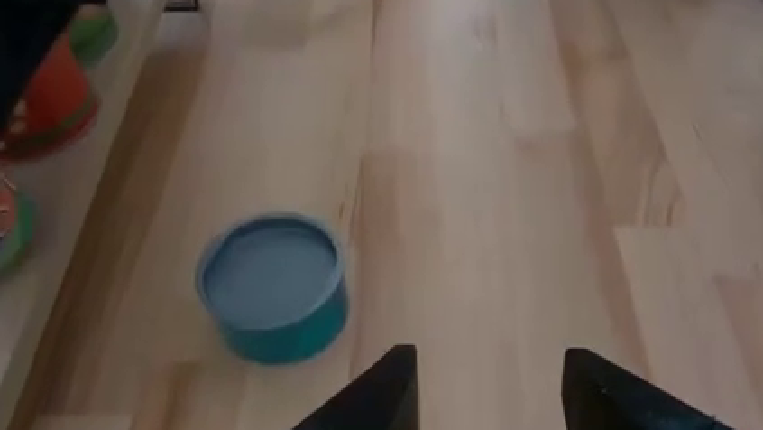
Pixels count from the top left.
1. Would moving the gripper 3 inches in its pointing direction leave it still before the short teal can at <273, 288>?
yep
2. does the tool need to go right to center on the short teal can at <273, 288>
nope
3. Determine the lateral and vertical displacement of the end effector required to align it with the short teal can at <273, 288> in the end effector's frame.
3.4 inches to the left, then 1.4 inches down
